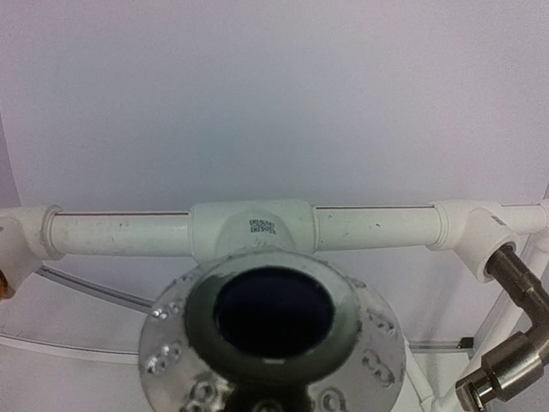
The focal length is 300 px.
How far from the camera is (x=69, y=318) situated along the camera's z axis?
1.710ft

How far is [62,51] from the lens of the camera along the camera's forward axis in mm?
411

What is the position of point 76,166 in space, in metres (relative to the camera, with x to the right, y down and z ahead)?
(-0.391, -0.081, 0.514)

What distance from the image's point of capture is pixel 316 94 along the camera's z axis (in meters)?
0.377

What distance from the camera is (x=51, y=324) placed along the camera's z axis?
0.498 m

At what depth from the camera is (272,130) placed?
1.347ft

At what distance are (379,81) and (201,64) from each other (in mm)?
251

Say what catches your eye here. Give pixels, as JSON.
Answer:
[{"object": "metal elbow fitting", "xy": [506, 343]}]

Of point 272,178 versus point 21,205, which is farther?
point 21,205

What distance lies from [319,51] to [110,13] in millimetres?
350

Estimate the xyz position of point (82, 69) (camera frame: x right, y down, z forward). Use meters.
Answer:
(-0.333, -0.247, 0.420)

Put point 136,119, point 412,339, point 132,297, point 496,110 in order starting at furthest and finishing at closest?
1. point 132,297
2. point 412,339
3. point 136,119
4. point 496,110

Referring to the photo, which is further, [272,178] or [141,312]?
[141,312]

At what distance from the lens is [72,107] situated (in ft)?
1.501

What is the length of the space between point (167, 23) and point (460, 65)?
0.423 metres

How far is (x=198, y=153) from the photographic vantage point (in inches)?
17.69

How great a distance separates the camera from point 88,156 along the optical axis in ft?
1.628

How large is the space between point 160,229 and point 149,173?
381 millimetres
